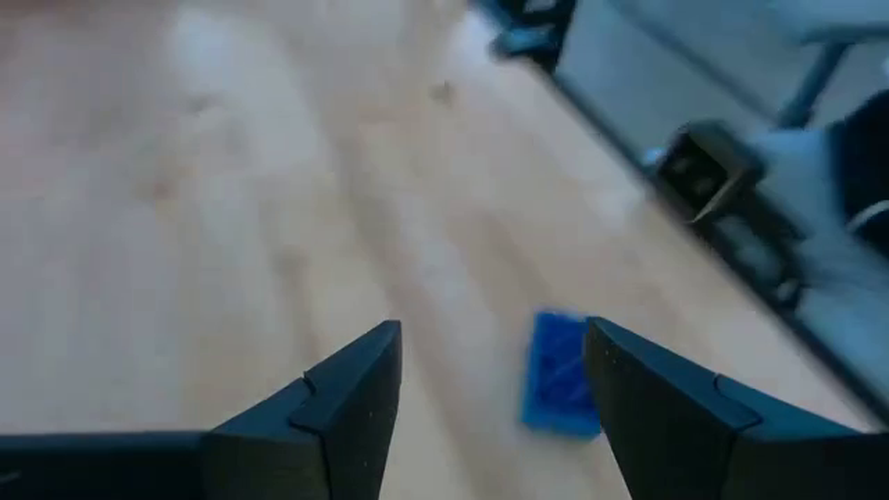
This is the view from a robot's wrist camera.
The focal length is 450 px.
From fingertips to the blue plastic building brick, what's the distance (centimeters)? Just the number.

8.5

